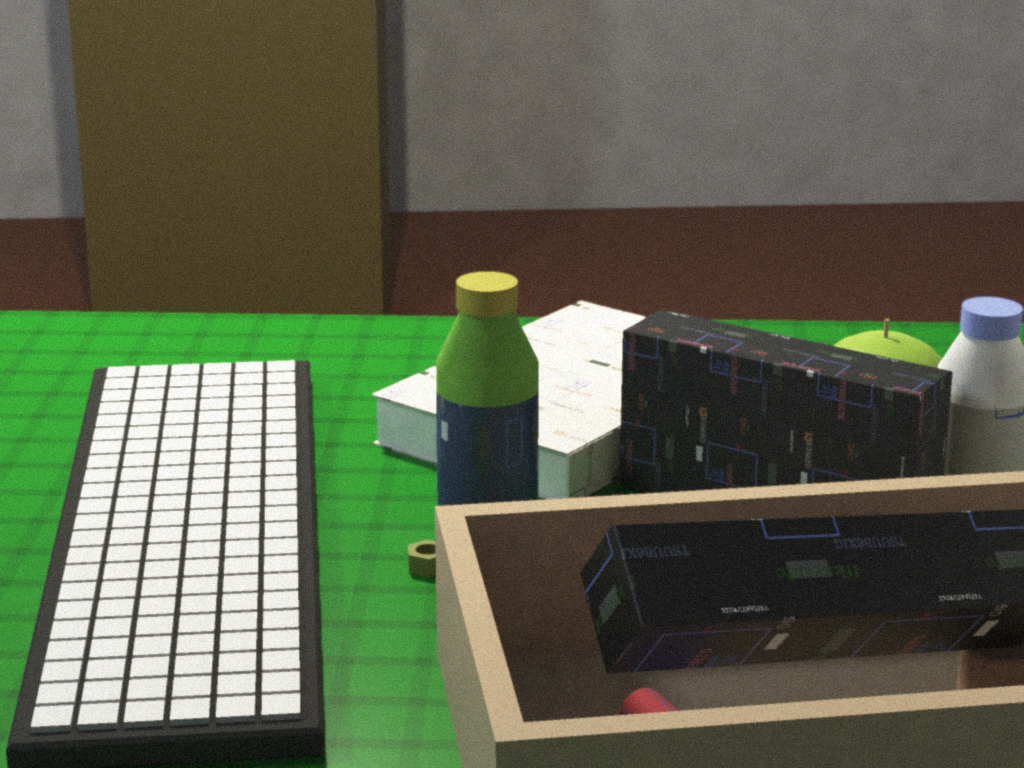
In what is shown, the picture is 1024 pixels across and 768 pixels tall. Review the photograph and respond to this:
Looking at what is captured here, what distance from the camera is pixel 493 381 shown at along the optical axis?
1002 mm

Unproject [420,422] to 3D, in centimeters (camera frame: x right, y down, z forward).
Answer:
(-5.1, 2.1, 114.8)

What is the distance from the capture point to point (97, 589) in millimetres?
976

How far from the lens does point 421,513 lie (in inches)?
42.79

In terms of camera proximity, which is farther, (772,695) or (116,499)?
(116,499)

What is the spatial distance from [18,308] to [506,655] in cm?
245.8

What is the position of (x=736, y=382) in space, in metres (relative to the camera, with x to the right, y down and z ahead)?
(0.115, -0.001, 1.057)

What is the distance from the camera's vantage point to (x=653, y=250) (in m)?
3.536

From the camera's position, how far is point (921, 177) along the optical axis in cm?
378.5

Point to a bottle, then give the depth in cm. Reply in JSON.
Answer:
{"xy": [986, 390], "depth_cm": 103.9}

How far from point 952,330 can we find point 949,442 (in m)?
0.304

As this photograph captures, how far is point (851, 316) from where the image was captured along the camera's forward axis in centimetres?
322.5

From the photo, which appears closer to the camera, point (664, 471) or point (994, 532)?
point (994, 532)

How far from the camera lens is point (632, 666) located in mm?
811

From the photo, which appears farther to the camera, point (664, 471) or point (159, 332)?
point (159, 332)

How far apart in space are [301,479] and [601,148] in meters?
2.690

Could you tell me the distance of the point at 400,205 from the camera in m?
3.743

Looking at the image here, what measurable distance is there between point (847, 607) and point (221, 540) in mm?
347
